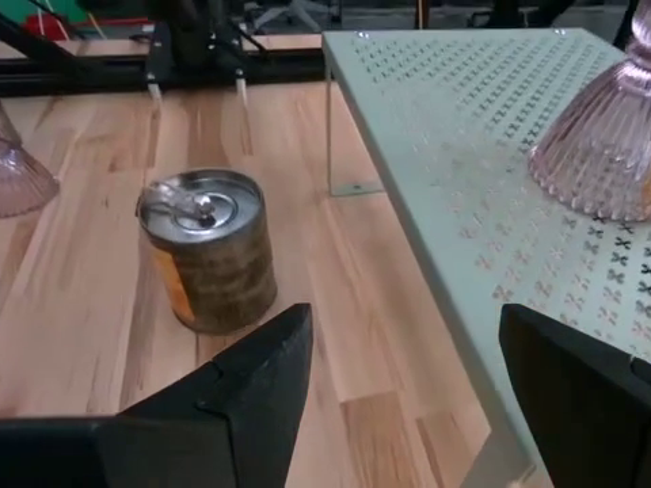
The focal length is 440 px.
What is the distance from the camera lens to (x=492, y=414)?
0.12 metres

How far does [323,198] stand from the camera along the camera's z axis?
0.43 meters

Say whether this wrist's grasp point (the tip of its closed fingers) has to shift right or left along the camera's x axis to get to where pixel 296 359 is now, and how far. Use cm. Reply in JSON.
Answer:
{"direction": "left", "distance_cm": 2.8}

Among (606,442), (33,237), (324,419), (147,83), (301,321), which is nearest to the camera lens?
(606,442)

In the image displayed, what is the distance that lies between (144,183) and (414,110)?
0.30 metres

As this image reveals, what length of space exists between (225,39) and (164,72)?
0.297 ft

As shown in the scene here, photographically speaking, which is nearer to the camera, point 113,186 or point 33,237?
point 33,237

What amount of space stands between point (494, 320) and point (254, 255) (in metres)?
0.18

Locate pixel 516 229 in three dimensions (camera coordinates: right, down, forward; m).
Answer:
(0.077, -0.006, 0.170)

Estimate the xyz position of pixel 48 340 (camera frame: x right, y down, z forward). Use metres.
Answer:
(-0.186, 0.066, 0.317)

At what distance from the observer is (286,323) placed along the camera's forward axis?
9.3cm

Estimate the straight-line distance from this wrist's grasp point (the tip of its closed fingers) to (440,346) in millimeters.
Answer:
214

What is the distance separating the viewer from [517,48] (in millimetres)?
324

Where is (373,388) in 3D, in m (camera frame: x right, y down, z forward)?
(0.032, 0.094, 0.284)

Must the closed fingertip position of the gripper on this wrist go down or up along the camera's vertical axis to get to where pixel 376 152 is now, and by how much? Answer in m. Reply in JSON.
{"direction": "up", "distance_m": 0.064}

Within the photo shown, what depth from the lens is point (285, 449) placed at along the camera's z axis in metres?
0.08

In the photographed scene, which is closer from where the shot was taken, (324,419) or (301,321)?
(301,321)

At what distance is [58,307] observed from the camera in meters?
0.34

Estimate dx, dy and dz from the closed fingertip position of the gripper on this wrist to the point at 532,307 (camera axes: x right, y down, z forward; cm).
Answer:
(4.7, 0.3, 3.4)

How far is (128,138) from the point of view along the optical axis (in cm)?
50.5

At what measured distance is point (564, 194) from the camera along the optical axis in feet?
0.60

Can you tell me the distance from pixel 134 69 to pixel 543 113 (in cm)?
52.4

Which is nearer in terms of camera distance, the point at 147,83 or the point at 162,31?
the point at 147,83

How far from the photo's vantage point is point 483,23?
318.2 cm

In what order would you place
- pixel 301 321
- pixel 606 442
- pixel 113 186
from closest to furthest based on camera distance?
pixel 606 442
pixel 301 321
pixel 113 186

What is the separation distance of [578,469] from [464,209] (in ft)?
0.40

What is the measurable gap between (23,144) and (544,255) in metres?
0.53
